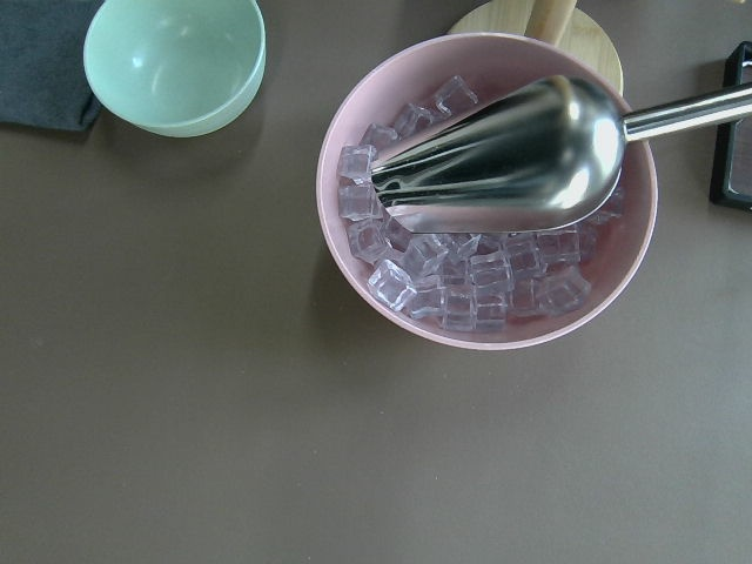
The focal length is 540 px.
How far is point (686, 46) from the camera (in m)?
0.435
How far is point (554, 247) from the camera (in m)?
0.343
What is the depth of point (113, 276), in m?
0.417
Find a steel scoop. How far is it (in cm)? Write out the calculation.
Location: (531, 163)
Edges: (535, 81), (597, 208)
Size in pixels = √((597 − 535)² + (208 − 81)²) = 141 px
Physical size ≈ 8.2 cm
Distance from the camera = focal length × physical size / size in pixels = 540 × 8.2 / 141 = 31.4 cm
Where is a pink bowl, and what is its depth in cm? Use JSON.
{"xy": [497, 64], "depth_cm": 35.6}
